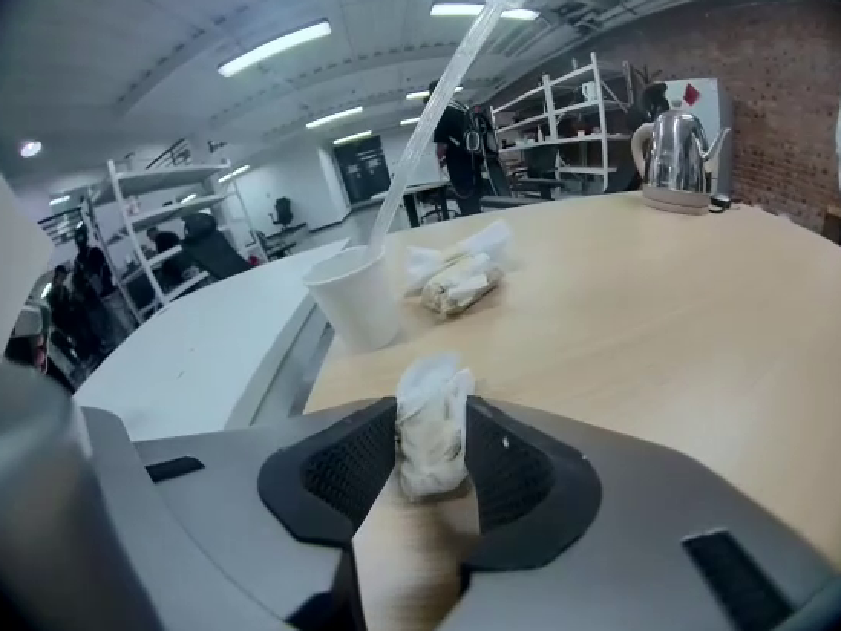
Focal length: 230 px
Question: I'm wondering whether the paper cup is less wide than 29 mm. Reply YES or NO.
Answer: NO

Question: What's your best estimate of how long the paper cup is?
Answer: around 91 mm

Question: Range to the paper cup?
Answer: around 157 mm

